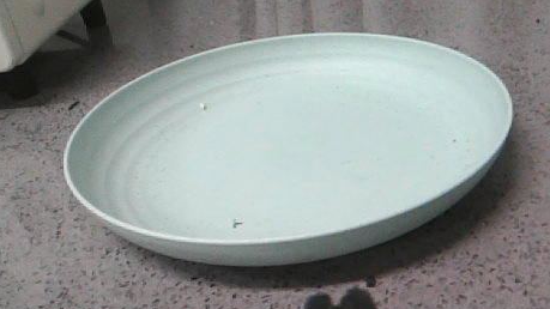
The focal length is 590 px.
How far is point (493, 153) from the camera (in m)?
0.224
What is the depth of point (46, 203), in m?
0.273
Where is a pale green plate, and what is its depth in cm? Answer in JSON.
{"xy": [290, 147], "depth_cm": 29.2}
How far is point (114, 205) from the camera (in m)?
0.254
